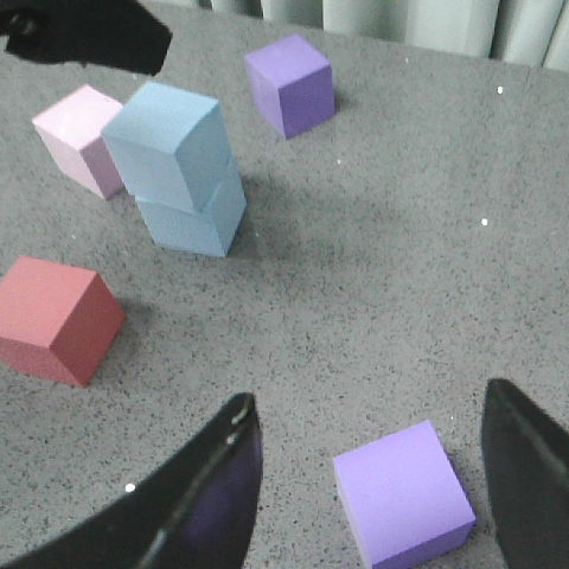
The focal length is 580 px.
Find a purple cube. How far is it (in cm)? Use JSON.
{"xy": [408, 509], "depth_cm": 31.4}
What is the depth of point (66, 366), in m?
0.39
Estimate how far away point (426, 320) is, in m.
0.45
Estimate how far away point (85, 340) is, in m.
0.41
